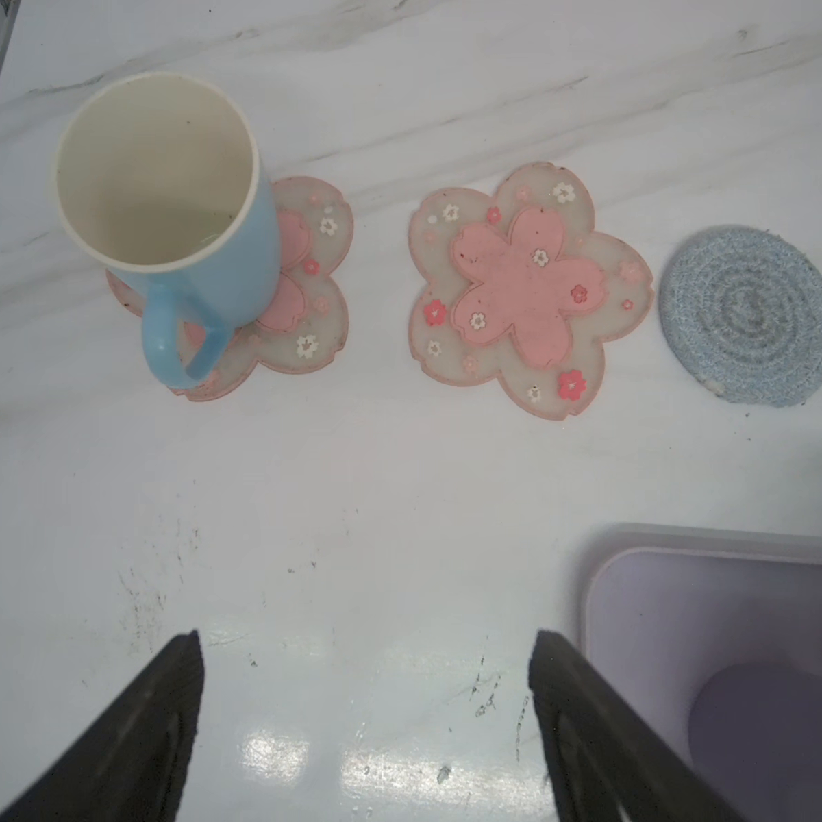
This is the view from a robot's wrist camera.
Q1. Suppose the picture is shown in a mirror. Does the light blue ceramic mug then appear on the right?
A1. Yes

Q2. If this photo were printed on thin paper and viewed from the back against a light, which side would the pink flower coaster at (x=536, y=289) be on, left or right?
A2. Left

